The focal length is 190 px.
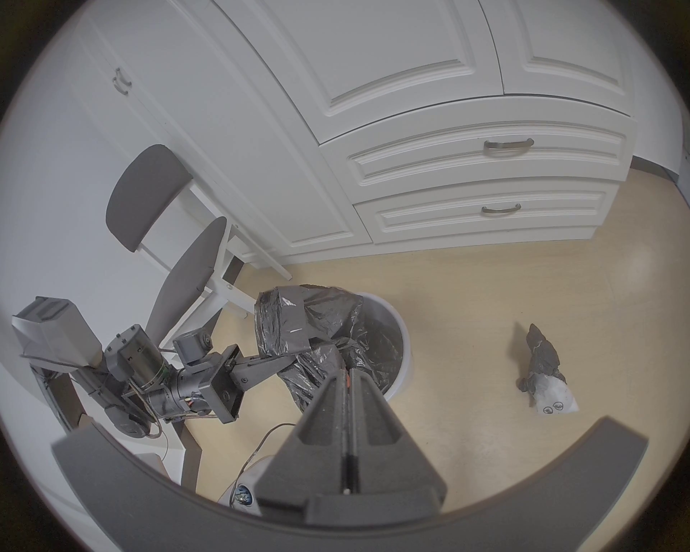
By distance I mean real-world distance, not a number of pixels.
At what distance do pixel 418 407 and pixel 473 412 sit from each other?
0.139 m

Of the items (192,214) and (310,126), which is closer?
(310,126)

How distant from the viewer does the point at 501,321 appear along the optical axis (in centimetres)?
39.8

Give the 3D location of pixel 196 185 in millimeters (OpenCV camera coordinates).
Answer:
(-497, -305, 479)

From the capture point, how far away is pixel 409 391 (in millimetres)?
422

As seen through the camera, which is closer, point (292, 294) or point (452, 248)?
point (292, 294)

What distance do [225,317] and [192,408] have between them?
3.291 ft

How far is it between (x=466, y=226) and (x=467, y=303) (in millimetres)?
221

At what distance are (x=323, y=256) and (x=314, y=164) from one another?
43.1 centimetres

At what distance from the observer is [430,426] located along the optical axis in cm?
35.2

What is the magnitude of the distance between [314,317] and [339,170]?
1.206ft

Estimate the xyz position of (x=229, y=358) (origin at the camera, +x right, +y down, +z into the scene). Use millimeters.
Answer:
(-138, 97, 189)

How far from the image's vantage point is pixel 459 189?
0.384m

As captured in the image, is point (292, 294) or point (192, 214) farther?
point (192, 214)

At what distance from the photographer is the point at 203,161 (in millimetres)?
441

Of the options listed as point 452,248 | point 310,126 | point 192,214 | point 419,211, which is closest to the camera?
point 310,126

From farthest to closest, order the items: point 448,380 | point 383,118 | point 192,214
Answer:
point 192,214 > point 448,380 > point 383,118

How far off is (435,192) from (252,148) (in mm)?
486

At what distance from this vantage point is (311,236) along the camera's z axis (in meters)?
0.691

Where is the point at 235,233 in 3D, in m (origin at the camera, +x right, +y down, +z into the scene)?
(-0.406, -0.161, 0.626)

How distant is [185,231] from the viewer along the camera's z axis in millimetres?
731

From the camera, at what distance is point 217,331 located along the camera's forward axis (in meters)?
0.961

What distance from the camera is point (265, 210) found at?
611mm
